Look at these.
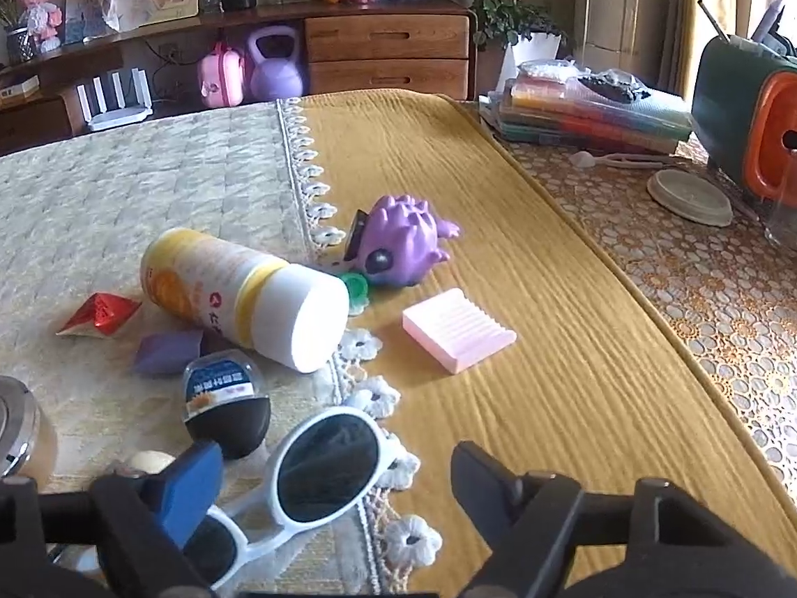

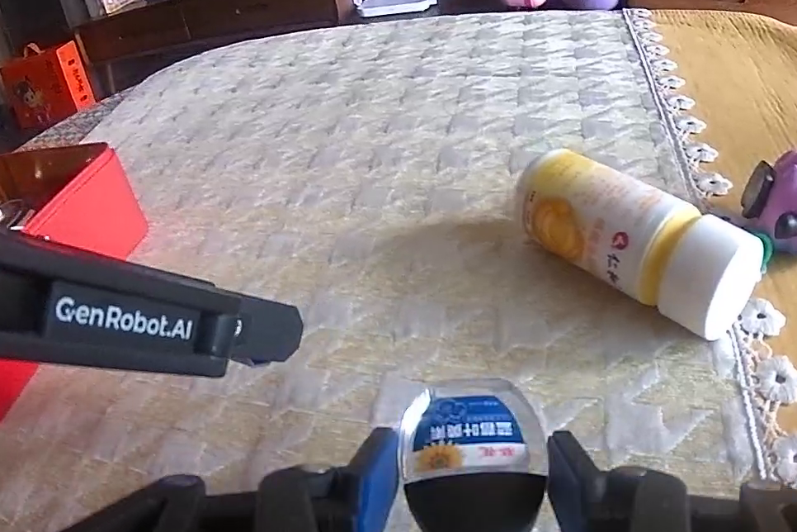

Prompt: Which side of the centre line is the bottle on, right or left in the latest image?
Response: Right

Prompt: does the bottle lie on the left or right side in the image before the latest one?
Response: Left

